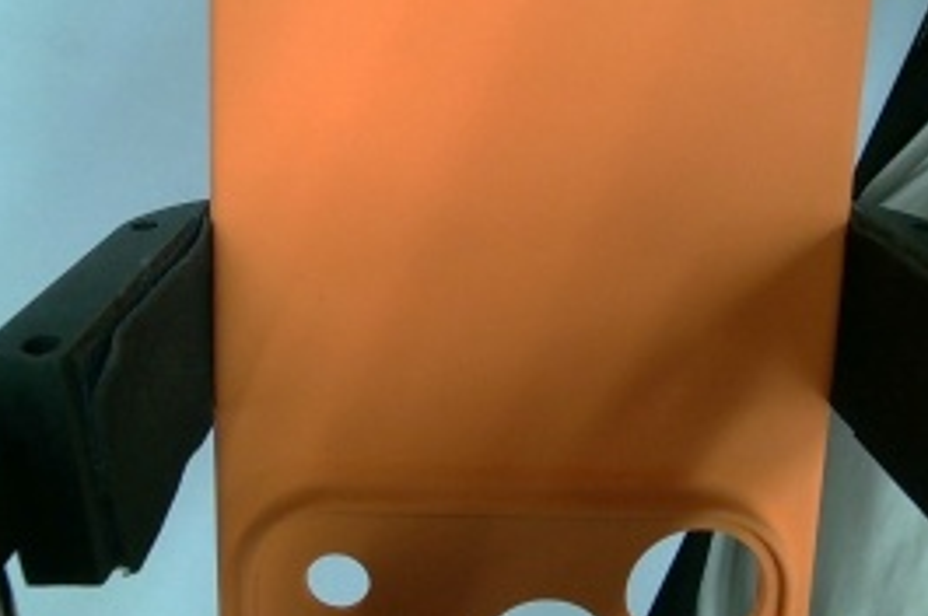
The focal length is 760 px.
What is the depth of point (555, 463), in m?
0.087
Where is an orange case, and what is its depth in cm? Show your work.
Location: (537, 61)
Endpoints: (218, 244), (842, 244)
Size in pixels = 842 - 218 = 624 px
Physical size ≈ 6.9 cm
Distance from the camera = focal length · physical size / size in pixels = 760 · 6.9 / 624 = 8.4 cm
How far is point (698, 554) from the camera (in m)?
0.301
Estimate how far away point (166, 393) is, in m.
0.076
